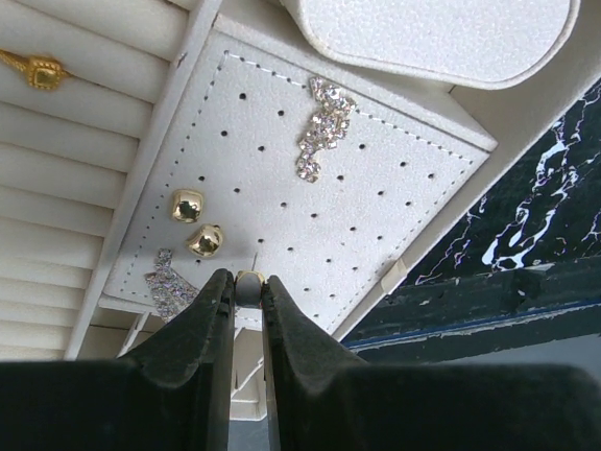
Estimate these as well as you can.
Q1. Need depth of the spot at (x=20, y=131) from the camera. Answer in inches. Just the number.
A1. 4.5

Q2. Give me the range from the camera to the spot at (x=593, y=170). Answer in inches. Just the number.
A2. 11.6

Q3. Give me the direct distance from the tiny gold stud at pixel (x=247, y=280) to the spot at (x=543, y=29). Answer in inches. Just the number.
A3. 4.0

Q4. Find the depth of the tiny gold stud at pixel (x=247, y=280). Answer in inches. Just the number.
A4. 5.5

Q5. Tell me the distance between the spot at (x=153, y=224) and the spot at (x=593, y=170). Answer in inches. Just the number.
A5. 10.8

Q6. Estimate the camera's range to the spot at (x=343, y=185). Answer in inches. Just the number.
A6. 5.8

